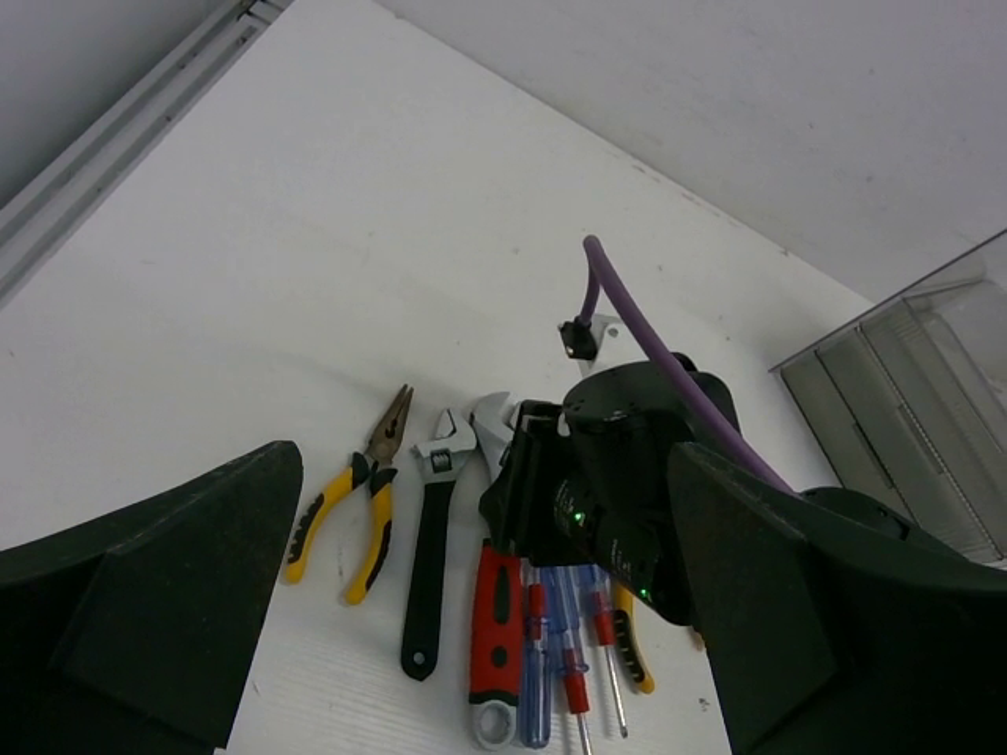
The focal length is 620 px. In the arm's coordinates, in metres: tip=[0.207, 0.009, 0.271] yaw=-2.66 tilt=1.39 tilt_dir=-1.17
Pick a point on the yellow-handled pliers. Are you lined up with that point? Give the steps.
Yellow-handled pliers: pixel (372, 464)
Going straight down, the gripper lands at: (317, 611)
Offset right in the picture ≈ 0.023 m
Offset up in the picture ≈ 0.098 m
Picture right, in the arm's axes = (cos(yaw), sin(yaw)) = (cos(-2.66), sin(-2.66)) = (-0.886, -0.463)
Picture up, in the arm's axes = (-sin(yaw), cos(yaw)) = (0.463, -0.886)
Move = offset right * picture right + offset up * picture up = 0.023 * (-0.886, -0.463) + 0.098 * (0.463, -0.886) = (0.025, -0.097) m
Goal = tip + move = (0.207, 0.009) + (0.025, -0.097) = (0.232, -0.088) m
Distance to move = sqrt(0.025^2 + (-0.097)^2) = 0.100 m
Lined up (within 0.02 m)? 0.100 >= 0.02, so no
